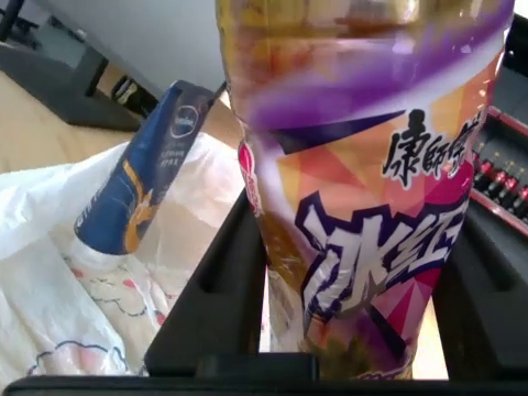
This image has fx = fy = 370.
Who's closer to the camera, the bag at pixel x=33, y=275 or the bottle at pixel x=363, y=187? the bottle
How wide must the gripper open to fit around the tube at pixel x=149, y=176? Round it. 5 cm
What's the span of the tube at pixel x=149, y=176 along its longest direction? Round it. 17 cm
